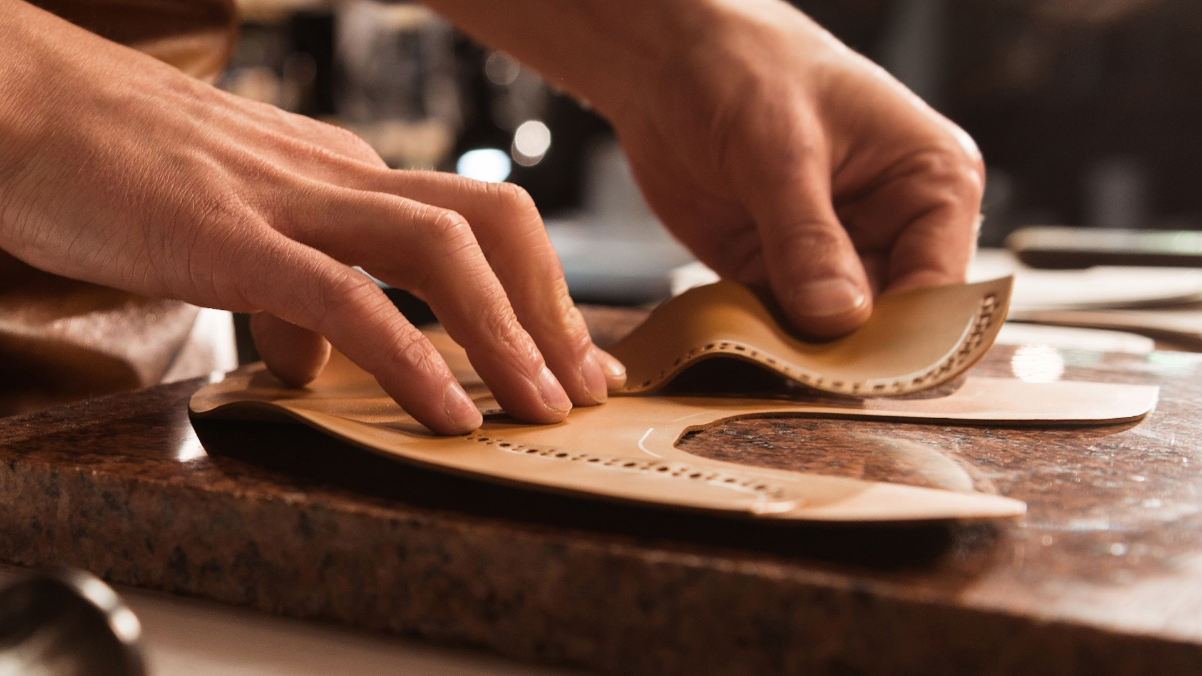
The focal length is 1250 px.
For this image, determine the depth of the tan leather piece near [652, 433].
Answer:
354 millimetres
